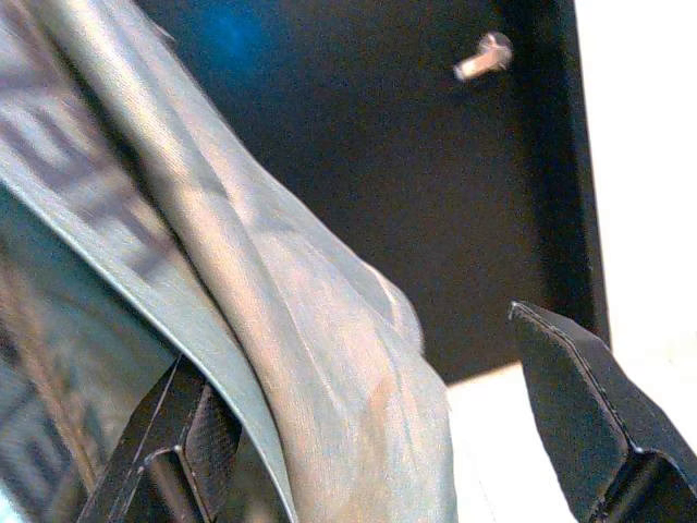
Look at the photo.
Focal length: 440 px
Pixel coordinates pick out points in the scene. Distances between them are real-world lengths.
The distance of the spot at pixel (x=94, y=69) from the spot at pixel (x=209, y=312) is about 6 centimetres.
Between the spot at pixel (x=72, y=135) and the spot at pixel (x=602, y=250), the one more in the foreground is the spot at pixel (x=72, y=135).
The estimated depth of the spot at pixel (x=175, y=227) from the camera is 9 centimetres.
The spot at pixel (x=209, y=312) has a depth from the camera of 9 centimetres.
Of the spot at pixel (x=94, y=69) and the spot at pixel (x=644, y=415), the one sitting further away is the spot at pixel (x=94, y=69).
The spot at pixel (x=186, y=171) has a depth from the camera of 10 centimetres.
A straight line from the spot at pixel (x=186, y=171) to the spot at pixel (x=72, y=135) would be 2 centimetres long.
